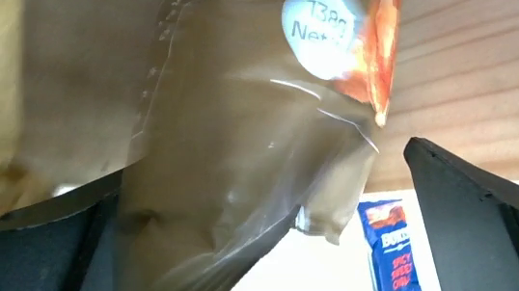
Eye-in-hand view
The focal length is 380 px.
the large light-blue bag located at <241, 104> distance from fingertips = 3 in
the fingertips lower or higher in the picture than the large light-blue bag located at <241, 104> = lower
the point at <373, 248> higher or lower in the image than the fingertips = lower
